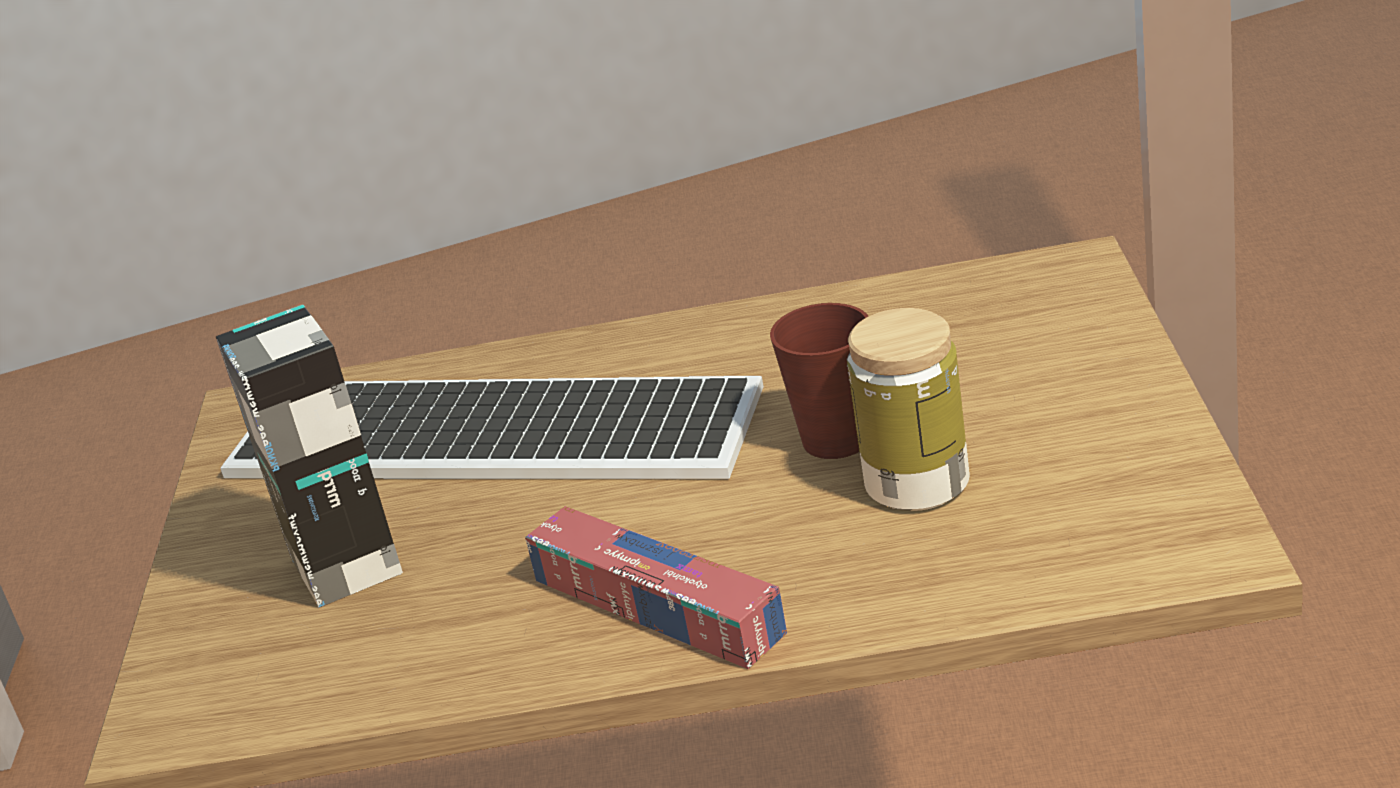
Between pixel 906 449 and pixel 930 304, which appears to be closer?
pixel 906 449

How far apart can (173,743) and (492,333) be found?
2.43 meters

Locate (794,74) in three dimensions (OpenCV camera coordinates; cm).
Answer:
(20.3, -68.7, 414.1)

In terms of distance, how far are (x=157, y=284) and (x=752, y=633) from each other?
2.91 m

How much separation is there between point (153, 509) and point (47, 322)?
0.72m

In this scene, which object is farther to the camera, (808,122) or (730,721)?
(808,122)

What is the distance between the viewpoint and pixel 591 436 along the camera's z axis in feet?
5.02

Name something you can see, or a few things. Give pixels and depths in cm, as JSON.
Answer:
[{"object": "jar", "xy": [908, 409], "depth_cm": 135.0}, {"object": "box", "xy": [658, 586], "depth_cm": 130.8}]

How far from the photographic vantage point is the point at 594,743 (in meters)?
2.67

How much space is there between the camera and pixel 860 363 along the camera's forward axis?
1.35m

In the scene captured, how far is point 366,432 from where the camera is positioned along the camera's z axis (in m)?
1.59

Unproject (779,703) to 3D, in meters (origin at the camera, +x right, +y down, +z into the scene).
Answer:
(0.111, 0.431, 2.682)

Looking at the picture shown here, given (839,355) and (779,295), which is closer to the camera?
(839,355)

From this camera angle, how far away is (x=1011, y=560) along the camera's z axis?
4.386ft

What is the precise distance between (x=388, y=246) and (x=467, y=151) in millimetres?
262

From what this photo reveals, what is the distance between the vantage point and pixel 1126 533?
1.34 meters

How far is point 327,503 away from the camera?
138.7 cm

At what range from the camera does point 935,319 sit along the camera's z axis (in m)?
1.37
